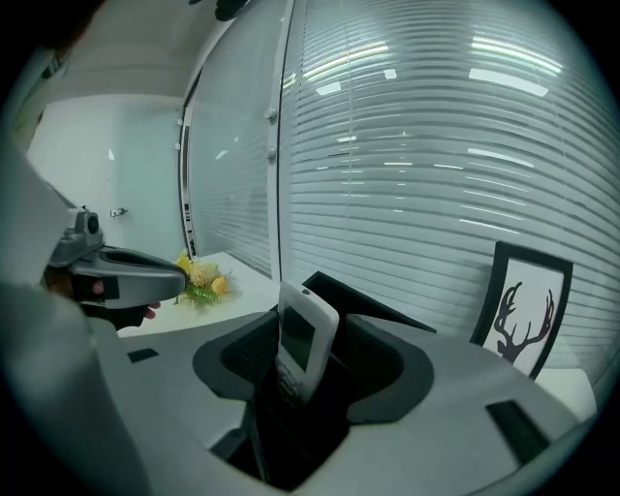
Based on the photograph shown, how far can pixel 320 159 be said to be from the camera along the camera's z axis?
0.27m

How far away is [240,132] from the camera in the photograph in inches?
15.77

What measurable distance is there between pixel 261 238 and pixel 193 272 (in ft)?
0.70

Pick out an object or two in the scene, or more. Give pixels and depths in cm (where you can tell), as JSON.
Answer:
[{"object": "white remote control", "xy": [304, 339]}, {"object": "black box", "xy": [383, 313], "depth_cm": 12.2}]

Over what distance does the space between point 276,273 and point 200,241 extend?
0.99m

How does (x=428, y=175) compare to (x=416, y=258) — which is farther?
(x=416, y=258)

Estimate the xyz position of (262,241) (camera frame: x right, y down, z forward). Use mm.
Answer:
(-151, -9, 443)

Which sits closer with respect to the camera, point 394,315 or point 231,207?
point 394,315

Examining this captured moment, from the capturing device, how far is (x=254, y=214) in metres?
0.44

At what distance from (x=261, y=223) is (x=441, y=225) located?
42.8cm

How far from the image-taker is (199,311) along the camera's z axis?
0.27 meters

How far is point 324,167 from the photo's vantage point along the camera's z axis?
273 mm

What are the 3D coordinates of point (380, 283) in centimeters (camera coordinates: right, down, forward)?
(13.4, 7.5, 26.1)

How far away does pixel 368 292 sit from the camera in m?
0.28

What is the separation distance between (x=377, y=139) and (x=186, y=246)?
7.920ft

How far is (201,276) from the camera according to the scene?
28.8cm

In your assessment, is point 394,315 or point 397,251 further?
point 397,251

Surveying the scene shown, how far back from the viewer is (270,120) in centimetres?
27.7
